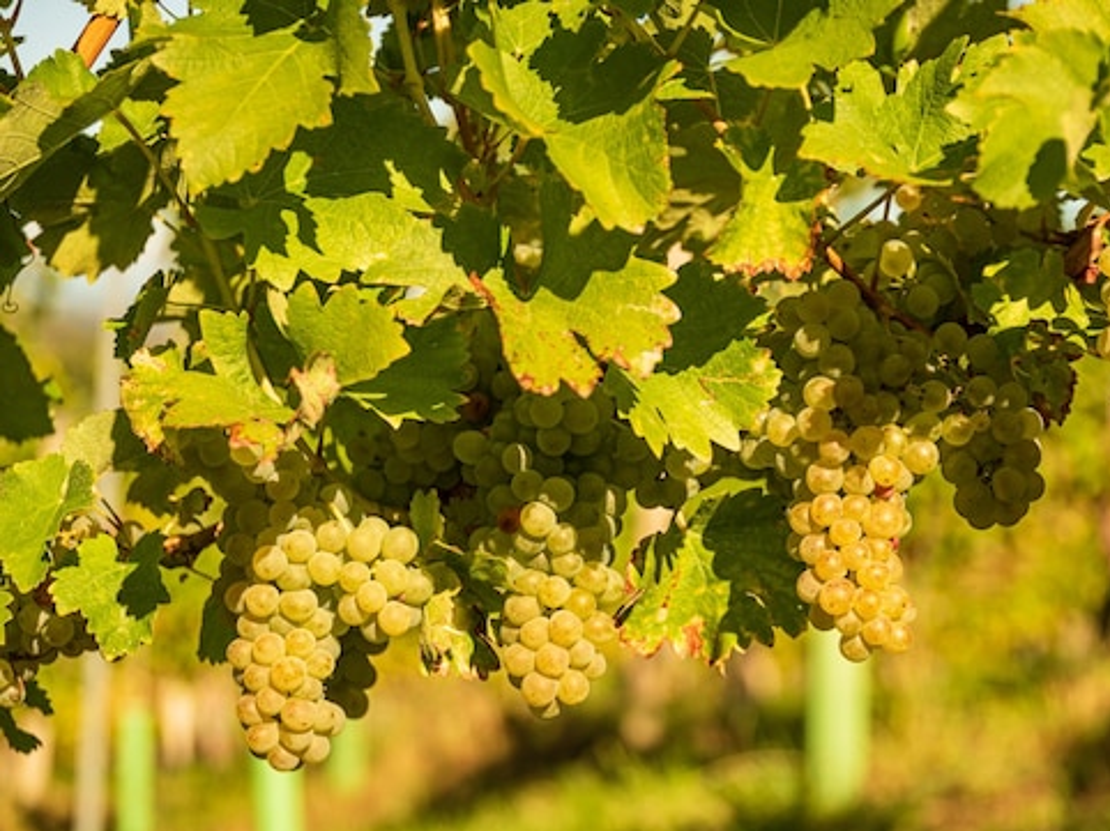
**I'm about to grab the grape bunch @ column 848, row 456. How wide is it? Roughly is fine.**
9 centimetres.

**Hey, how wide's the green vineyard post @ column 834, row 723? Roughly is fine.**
11 centimetres.

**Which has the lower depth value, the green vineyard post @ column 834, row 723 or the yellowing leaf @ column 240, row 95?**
The yellowing leaf.

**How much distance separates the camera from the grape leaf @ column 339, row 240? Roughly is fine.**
109 centimetres.

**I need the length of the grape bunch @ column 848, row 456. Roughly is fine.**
17 centimetres.

